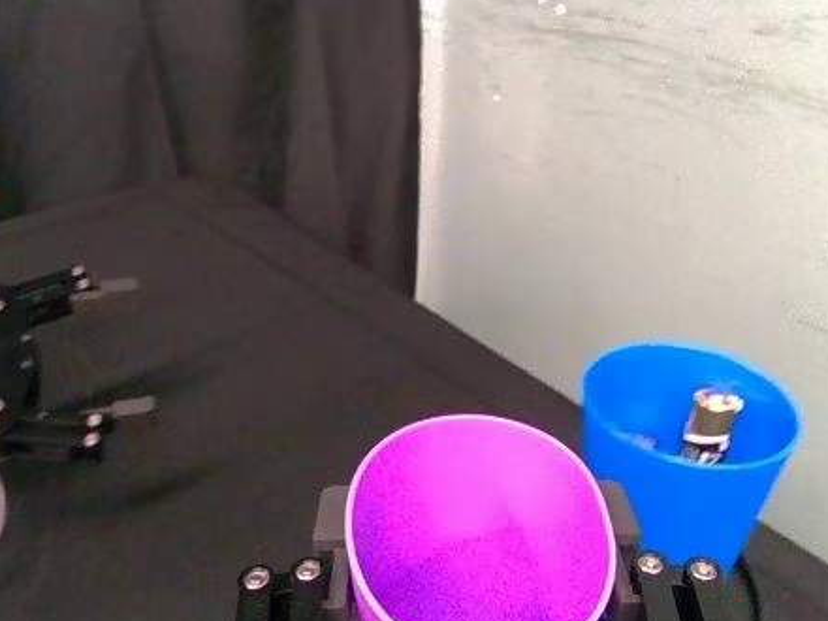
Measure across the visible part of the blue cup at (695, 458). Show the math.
Physical size ≈ 5.8 cm
Endpoints: (581, 401), (770, 495)
Size in the image = √((770 - 581)² + (495 - 401)²) = 211 px
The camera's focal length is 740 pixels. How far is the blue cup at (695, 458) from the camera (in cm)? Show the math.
Distance = focal length × physical size / size in the image = 740 × 5.8 / 211 = 20.3 cm
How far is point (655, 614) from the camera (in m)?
0.133
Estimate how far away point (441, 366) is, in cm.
53.8
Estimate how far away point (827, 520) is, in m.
0.714
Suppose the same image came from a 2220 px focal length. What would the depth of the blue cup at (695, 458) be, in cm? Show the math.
Distance = focal length × physical size / size in the image = 2220 × 5.8 / 211 = 61.0 cm
